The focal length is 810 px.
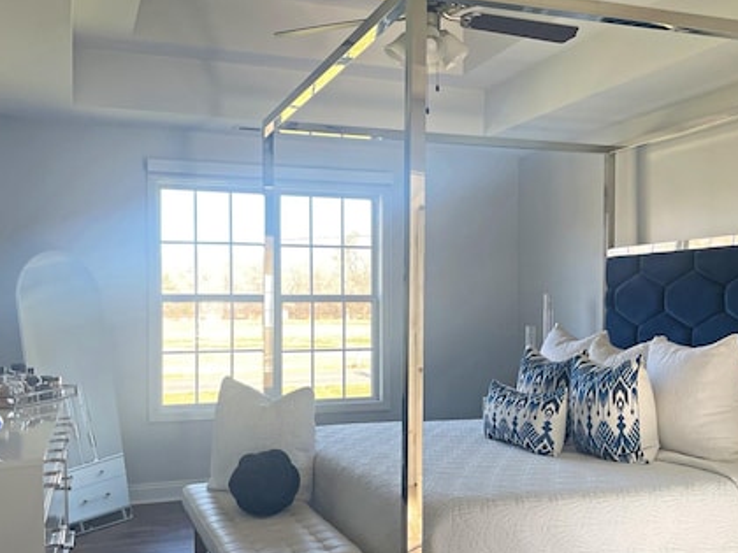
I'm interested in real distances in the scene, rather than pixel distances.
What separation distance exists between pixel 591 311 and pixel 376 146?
202 centimetres

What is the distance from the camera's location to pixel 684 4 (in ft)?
12.5

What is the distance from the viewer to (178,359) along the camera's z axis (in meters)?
5.69

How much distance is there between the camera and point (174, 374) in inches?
223

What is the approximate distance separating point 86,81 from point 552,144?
284cm

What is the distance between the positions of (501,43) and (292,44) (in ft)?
4.22

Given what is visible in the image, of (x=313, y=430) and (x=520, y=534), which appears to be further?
(x=313, y=430)

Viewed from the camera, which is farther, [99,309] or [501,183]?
[501,183]

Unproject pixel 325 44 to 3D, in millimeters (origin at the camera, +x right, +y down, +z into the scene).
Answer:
(-263, -1430, 5050)

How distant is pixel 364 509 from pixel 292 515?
0.39 meters

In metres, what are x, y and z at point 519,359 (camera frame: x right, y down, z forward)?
(1.18, 0.65, 6.28)

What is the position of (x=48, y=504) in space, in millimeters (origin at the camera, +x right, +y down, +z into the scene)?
(-973, 695, 2450)

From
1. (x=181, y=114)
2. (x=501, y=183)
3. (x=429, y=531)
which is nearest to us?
(x=429, y=531)

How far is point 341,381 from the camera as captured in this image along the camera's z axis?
6.09 metres

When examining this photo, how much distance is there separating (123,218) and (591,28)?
3212mm

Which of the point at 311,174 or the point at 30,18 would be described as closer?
the point at 30,18

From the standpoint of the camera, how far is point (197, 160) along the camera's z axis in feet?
18.6

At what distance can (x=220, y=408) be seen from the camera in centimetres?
354

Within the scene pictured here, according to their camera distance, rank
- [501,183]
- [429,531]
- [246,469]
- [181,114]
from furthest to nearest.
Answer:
[501,183], [181,114], [246,469], [429,531]

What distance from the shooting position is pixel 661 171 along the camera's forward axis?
4728mm

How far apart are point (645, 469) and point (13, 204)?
13.7 feet

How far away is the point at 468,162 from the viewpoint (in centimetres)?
633

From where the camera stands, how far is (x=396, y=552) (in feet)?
8.68
